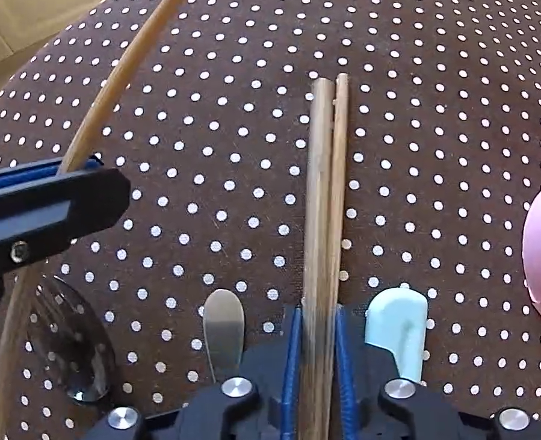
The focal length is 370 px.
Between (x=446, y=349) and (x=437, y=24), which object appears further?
(x=437, y=24)

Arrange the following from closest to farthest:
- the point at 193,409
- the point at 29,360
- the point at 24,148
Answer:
the point at 193,409 → the point at 29,360 → the point at 24,148

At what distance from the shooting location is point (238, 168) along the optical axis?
0.440 feet

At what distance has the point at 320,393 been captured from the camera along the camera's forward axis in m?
0.112

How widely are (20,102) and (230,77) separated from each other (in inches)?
4.15

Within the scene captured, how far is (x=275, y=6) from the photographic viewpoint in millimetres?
157

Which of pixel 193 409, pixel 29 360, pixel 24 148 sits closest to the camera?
pixel 193 409

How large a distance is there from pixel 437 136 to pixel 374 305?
74mm

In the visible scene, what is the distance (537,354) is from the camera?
114 mm

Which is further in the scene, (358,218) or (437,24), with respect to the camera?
(437,24)

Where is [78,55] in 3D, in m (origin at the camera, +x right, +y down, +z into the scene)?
(-0.095, -0.079, 0.150)

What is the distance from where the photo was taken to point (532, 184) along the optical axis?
13.4cm

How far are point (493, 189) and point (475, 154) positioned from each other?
0.017 m

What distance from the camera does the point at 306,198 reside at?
0.131m

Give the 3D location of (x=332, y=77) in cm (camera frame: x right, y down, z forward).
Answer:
(2.5, -5.9, 14.5)

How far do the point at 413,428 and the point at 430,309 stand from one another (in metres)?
0.065

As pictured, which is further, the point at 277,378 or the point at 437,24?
the point at 437,24

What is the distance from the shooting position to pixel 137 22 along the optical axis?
6.10 inches

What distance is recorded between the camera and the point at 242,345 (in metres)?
0.118

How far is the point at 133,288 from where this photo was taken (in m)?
0.123

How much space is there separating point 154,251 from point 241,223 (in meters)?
0.032

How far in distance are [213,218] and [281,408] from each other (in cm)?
7.2

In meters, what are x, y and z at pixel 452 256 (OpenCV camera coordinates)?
(0.067, 0.014, 0.126)
